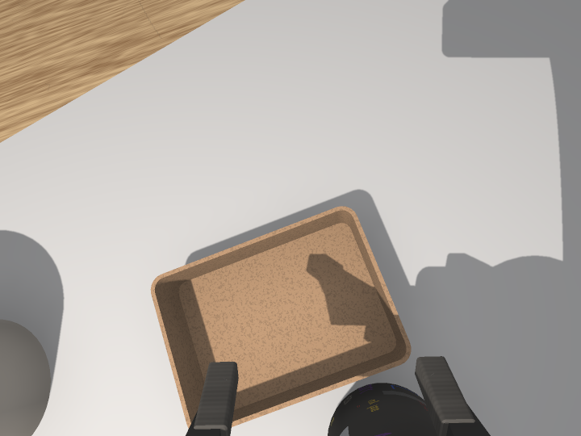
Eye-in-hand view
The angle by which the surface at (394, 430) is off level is 90 deg.
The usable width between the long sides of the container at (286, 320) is 8.4 centimetres.
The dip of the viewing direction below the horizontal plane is 76 deg.
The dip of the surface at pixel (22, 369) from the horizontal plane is 89 deg.
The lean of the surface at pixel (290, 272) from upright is 90 deg.
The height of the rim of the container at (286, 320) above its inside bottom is 3.6 centimetres.
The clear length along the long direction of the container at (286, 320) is 11.8 centimetres.
